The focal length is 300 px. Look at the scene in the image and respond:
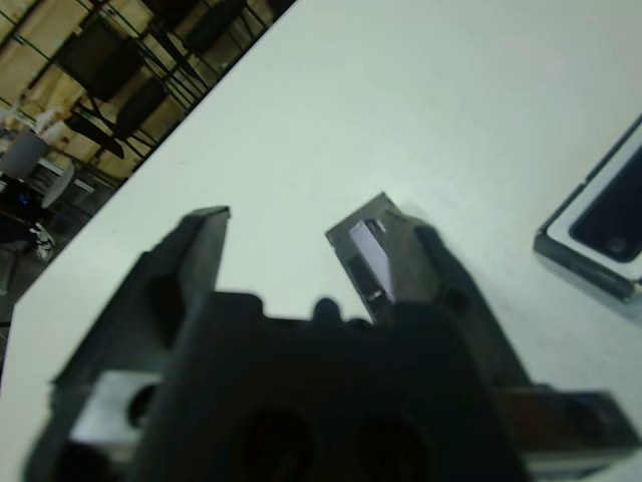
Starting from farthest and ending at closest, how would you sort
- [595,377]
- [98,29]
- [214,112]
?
[98,29]
[214,112]
[595,377]

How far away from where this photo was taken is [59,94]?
2.037 meters

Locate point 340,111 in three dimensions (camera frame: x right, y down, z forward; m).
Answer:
(0.037, -0.142, 0.320)

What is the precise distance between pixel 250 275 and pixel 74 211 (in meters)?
2.769

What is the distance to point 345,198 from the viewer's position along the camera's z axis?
26.6 cm

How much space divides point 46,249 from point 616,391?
353.0cm

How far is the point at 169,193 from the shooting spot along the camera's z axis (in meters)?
0.437

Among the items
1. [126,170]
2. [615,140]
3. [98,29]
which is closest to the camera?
[615,140]

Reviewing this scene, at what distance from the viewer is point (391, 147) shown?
0.867 ft

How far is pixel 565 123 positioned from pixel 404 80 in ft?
0.478

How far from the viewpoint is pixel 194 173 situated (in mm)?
425

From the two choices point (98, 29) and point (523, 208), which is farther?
point (98, 29)

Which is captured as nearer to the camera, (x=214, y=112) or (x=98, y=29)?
(x=214, y=112)

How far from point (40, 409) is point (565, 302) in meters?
0.562

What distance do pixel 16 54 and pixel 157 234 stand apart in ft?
8.502

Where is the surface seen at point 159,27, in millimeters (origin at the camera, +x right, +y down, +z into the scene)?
(-964, -1421, 1926)

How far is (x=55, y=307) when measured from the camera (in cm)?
47.0

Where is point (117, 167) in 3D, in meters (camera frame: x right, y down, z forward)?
(-1.443, -0.582, 2.260)

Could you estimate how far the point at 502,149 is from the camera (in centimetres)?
21.3

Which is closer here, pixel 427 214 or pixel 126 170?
pixel 427 214

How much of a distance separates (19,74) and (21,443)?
2.643 m

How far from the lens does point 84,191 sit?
99.18 inches

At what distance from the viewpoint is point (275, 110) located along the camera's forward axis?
387 mm
